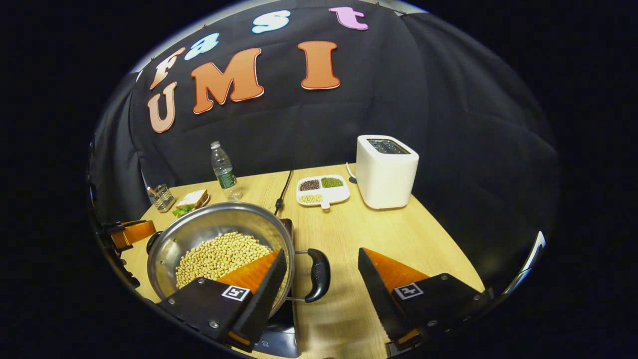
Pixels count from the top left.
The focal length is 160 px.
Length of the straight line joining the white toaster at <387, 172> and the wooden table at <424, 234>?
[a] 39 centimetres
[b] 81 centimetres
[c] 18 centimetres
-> c
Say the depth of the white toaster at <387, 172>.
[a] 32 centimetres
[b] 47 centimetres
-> a
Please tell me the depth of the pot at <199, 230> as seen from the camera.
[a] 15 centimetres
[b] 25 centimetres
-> b
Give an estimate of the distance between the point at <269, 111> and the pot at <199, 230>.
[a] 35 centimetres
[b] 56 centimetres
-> b
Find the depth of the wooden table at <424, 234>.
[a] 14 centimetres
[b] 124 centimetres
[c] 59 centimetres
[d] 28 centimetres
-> d
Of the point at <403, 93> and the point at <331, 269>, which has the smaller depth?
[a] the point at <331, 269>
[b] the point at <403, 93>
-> a
